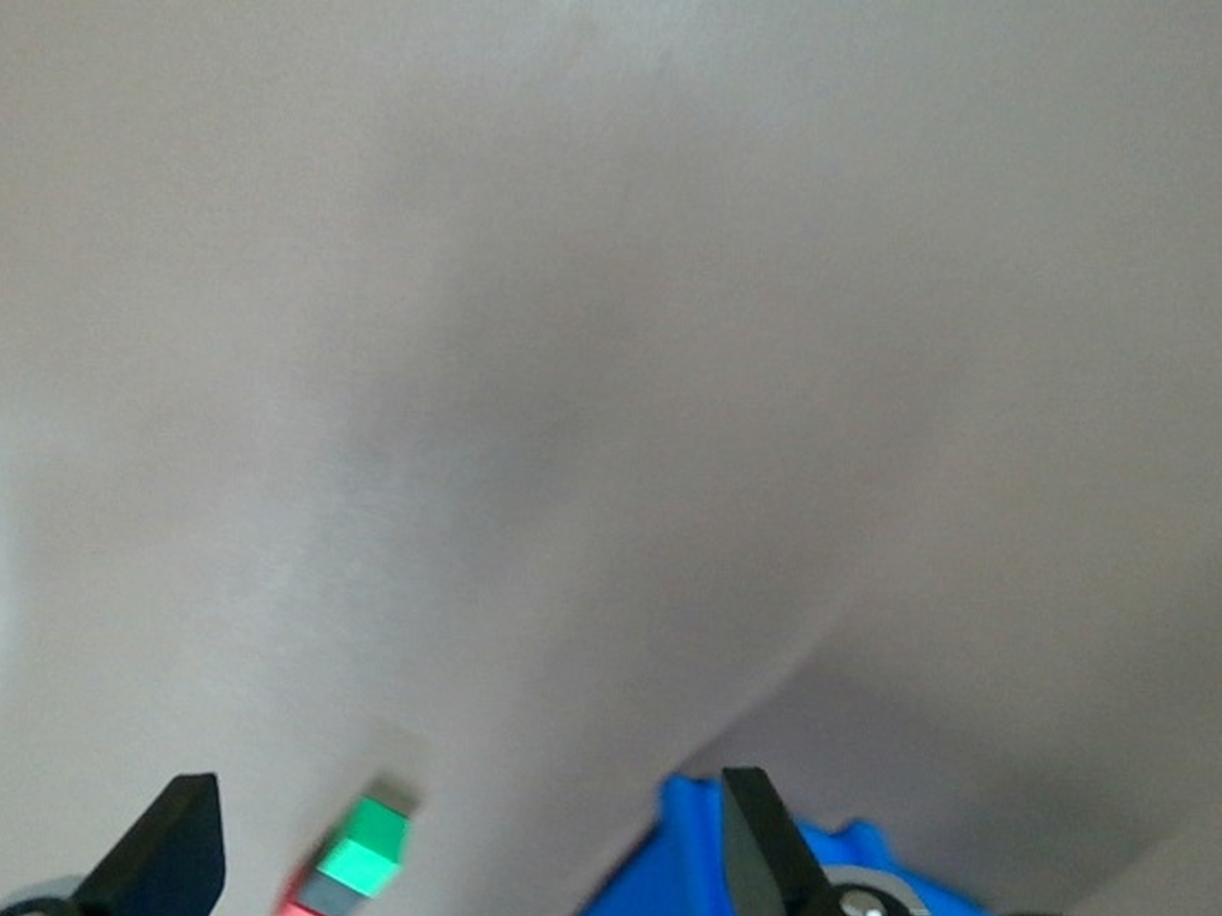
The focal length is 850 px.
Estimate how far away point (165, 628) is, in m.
0.484
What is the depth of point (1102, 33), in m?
0.333
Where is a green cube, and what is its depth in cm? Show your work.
Position in the image: (363, 855)
Edge pixels: (339, 831), (399, 864)
Apparent size = sqrt((399 - 339)**2 + (864 - 831)**2) = 68 px
Real size ~ 4.1 cm
Depth = focal length * real size / apparent size = 850 * 4.1 / 68 = 51.2 cm
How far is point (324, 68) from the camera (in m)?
0.351
